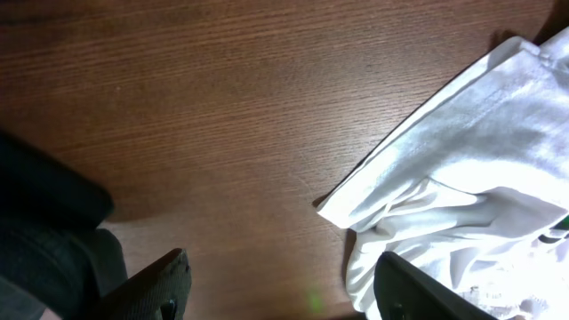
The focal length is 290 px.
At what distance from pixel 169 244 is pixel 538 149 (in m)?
0.255

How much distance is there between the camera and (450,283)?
0.746 feet

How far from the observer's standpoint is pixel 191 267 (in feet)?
0.765

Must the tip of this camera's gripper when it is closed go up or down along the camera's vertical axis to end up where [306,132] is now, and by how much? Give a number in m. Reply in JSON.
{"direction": "up", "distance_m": 0.052}

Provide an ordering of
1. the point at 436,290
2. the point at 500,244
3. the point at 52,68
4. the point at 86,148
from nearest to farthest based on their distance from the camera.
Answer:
the point at 436,290 < the point at 52,68 < the point at 86,148 < the point at 500,244

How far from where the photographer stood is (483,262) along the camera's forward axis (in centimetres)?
22.6

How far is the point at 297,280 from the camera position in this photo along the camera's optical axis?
10.04 inches

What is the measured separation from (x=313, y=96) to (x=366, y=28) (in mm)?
48

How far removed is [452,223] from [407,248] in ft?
0.122

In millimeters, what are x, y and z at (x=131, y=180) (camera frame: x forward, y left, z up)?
(190, 100, -14)

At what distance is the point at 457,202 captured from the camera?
200 millimetres

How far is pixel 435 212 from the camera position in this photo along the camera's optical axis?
20.8 centimetres

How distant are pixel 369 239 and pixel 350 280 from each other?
0.169ft

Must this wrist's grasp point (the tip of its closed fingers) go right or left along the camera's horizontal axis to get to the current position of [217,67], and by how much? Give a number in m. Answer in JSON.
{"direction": "left", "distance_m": 0.036}

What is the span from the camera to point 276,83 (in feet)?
0.559

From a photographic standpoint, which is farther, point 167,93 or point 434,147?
point 434,147

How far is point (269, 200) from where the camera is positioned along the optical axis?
0.690 ft

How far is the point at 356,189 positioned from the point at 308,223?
1.80 inches

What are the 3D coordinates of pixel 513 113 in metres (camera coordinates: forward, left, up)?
(0.176, -0.143, 0.028)

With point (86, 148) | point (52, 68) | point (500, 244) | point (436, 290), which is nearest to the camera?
point (436, 290)

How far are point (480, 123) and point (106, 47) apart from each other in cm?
22.3

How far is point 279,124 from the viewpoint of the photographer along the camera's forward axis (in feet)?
0.601

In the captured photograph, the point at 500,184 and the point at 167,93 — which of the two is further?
the point at 500,184

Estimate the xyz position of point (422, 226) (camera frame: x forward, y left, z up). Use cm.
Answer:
(21.1, -10.3, -4.9)

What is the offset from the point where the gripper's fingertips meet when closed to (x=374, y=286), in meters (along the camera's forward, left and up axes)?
(0.002, -0.031, -0.008)

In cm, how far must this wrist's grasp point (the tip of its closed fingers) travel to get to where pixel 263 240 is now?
13.7

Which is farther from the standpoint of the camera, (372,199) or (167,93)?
(372,199)
